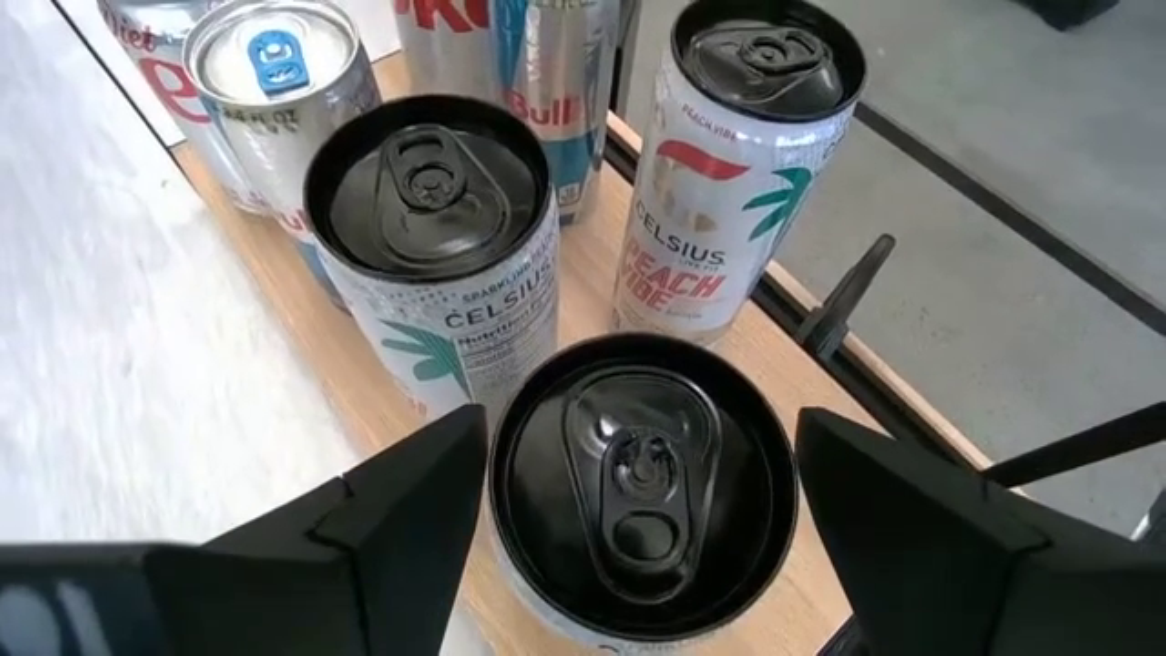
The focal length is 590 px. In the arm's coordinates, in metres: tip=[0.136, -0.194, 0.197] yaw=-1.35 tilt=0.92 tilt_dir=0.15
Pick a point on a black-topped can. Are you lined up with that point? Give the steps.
Black-topped can: at (645, 480)
Going straight down, the gripper lands at: (648, 432)
Error right in the picture ≈ -0.002 m
Error up in the picture ≈ -0.011 m
Picture right, in the arm's axes = (cos(yaw), sin(yaw)) = (cos(-1.35), sin(-1.35)) = (0.219, -0.976)
Picture up, in the arm's axes = (-sin(yaw), cos(yaw)) = (0.976, 0.219)
Move = error right * picture right + error up * picture up = -0.002 * (0.219, -0.976) + (-0.011) * (0.976, 0.219) = (-0.011, 0.000) m
Target = tip + move = (0.136, -0.194) + (-0.011, 0.000) = (0.125, -0.194) m
Length of the move = sqrt((-0.011)^2 + 0.000^2) = 0.011 m
Lined up (within 0.02 m)? 0.011 < 0.02, so yes
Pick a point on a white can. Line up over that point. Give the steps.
White can: at (762, 70)
Going straight down, the gripper lands at: (648, 432)
Error right in the picture ≈ 0.035 m
Error up in the picture ≈ 0.104 m
Picture right, in the arm's axes = (cos(yaw), sin(yaw)) = (cos(-1.35), sin(-1.35)) = (0.219, -0.976)
Picture up, in the arm's axes = (-sin(yaw), cos(yaw)) = (0.976, 0.219)
Move = error right * picture right + error up * picture up = 0.035 * (0.219, -0.976) + 0.104 * (0.976, 0.219) = (0.109, -0.011) m
Target = tip + move = (0.136, -0.194) + (0.109, -0.011) = (0.245, -0.205) m
Length of the move = sqrt(0.109^2 + (-0.011)^2) = 0.110 m
Already lined up (within 0.02 m)? 0.110 >= 0.02, so no
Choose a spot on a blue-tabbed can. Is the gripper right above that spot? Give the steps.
Blue-tabbed can: at (552, 33)
Going straight down, the gripper lands at: (648, 432)
Error right in the picture ≈ -0.023 m
Error up in the picture ≈ 0.167 m
Picture right, in the arm's axes = (cos(yaw), sin(yaw)) = (cos(-1.35), sin(-1.35)) = (0.219, -0.976)
Picture up, in the arm's axes = (-sin(yaw), cos(yaw)) = (0.976, 0.219)
Move = error right * picture right + error up * picture up = -0.023 * (0.219, -0.976) + 0.167 * (0.976, 0.219) = (0.158, 0.059) m
Target = tip + move = (0.136, -0.194) + (0.158, 0.059) = (0.294, -0.135) m
Length of the move = sqrt(0.158^2 + 0.059^2) = 0.169 m
Lined up (within 0.02 m)? 0.169 >= 0.02, so no
